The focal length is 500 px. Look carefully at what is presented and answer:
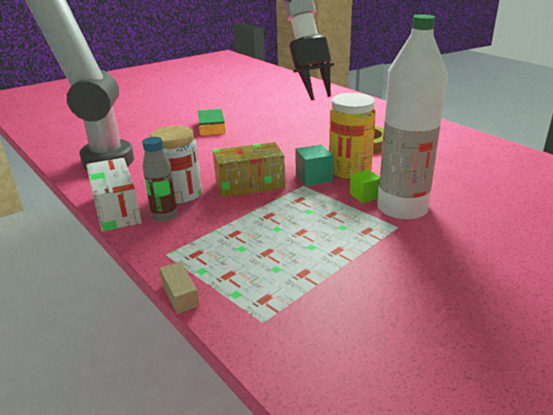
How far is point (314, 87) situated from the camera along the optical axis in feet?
4.760

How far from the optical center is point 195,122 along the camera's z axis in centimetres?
122.5

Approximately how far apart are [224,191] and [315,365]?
0.415 metres

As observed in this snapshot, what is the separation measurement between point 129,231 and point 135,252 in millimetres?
65

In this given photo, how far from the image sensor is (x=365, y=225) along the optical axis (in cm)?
80.2

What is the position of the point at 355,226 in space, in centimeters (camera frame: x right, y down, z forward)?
(12.8, 3.1, 79.8)

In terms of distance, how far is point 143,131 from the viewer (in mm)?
1178

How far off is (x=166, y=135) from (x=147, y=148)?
0.072 m

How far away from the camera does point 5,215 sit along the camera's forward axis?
2.482 meters

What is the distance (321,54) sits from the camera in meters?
0.967

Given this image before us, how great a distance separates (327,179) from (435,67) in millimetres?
305

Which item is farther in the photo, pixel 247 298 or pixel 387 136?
pixel 387 136

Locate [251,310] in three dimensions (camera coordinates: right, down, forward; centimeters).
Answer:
(-3.2, 13.1, 63.7)

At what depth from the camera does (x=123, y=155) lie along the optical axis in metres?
0.994

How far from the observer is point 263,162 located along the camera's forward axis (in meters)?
0.882

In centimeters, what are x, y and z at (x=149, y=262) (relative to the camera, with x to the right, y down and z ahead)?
(-18.2, 7.9, 73.6)

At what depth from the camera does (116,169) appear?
33.67 inches

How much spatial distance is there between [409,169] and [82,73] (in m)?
0.600

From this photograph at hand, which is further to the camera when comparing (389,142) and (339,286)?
(389,142)

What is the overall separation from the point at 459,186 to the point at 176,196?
512mm
